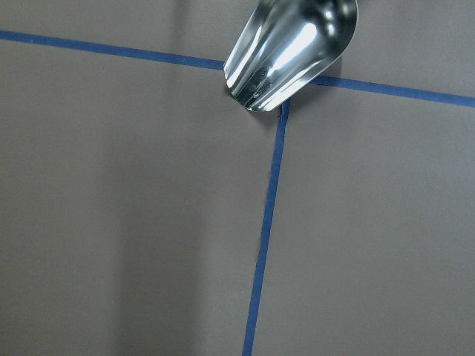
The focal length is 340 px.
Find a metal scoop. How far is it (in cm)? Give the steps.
Location: (291, 40)
Endpoints: (246, 23), (326, 68)
Size in the image = sqrt((326 - 246)^2 + (68 - 23)^2) = 92 px
Actual size: about 9.1 cm
Depth = focal length * actual size / size in the image = 340 * 9.1 / 92 = 33.6 cm
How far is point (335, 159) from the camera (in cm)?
37.0
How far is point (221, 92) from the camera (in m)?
0.37
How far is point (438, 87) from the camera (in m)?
0.37
